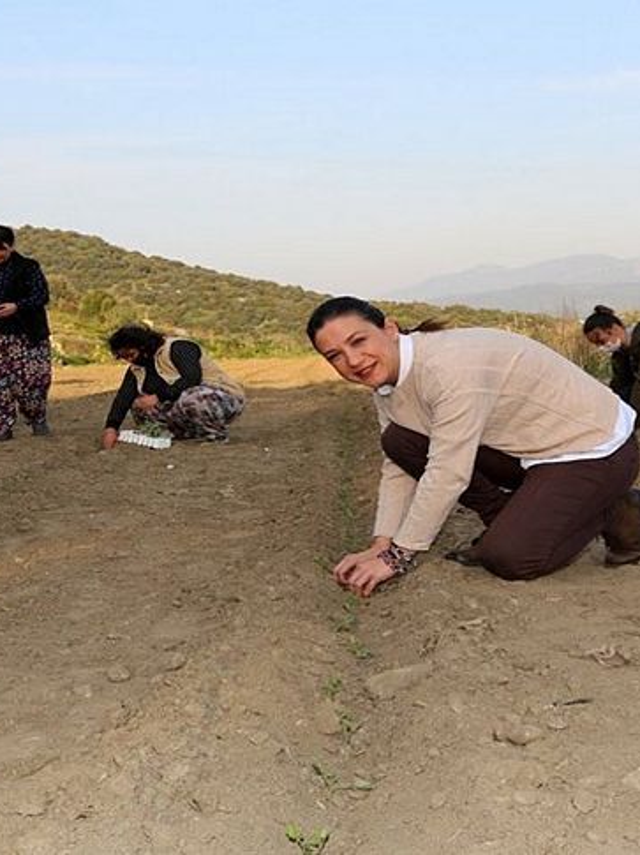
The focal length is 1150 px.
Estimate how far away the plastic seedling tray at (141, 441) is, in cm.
690.0
